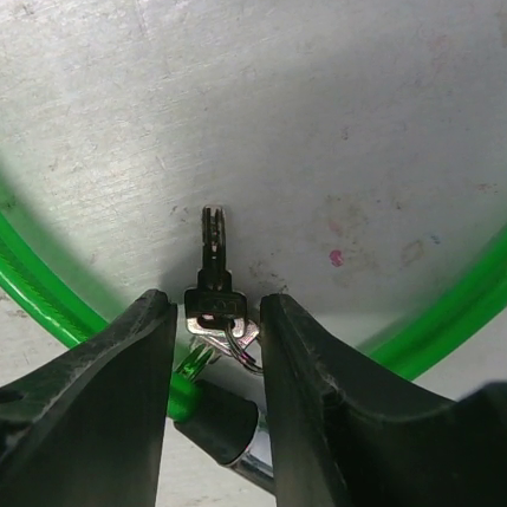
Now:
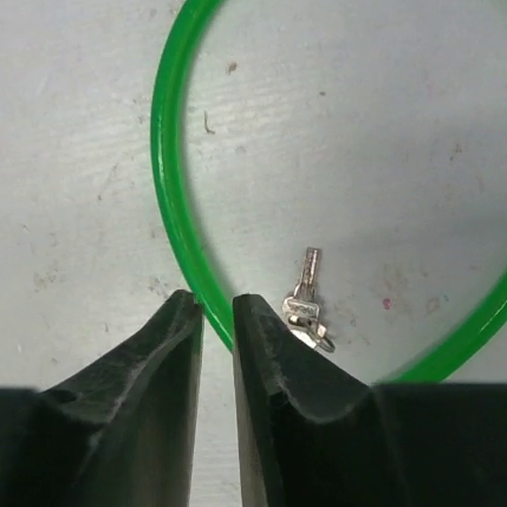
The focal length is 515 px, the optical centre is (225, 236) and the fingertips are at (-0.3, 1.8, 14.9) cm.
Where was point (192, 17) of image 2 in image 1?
out of view
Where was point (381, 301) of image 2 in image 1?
[326, 256]
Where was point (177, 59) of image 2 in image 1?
out of view
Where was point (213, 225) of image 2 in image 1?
[14, 162]
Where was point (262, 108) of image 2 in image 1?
out of view
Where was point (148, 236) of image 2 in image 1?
out of view
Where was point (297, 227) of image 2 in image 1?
[168, 154]
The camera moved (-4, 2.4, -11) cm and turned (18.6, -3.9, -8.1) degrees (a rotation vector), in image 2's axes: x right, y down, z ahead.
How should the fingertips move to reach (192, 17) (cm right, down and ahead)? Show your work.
Match in image 1: out of view, so can't triangulate
Depth by eye ≈ 22.6 cm
Right of the camera = (x − centre x) × depth ÷ focal length = (192 − 225) × 22.6 ÷ 515 = -1.4 cm
Down from the camera = (y − centre y) × depth ÷ focal length = (17 − 236) × 22.6 ÷ 515 = -9.6 cm
Offset = (right, down, depth) − fingertips = (-1.4, -9.6, 22.6) − (-0.3, 1.8, 14.9) = (-1.1, -11.4, 7.7) cm
Is that point where the fingertips would close? no
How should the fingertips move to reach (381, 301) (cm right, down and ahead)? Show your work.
Match in image 1: (326, 256)
Lens distortion: small
With the camera's turn undone = (326, 256) rotated by (-18.6, 3.9, 8.1) degrees = (355, 452)
Shift in y = 452 − 301 = 151 px
Pixels from centre = 452 − 236 = 216 px
Depth = (focal length × move down − pixels from centre × move ahead) ÷ shift = (515 × 2.4 − 216 × (-11)) ÷ 151 = (1236 − (-2376)) ÷ 151 = 3612 ÷ 151 = 23.9 cm
Right of the camera = (x − centre x) × depth ÷ focal length = (381 − 225) × 23.9 ÷ 515 = 7.2 cm
Down from the camera = (y − centre y) × depth ÷ focal length = (301 − 236) × 23.9 ÷ 515 = 3.0 cm
Offset = (right, down, depth) − fingertips = (7.2, 3.0, 23.9) − (-0.3, 1.8, 14.9) = (7.5, 1.2, 9.0) cm
Is that point where the fingertips would close? no
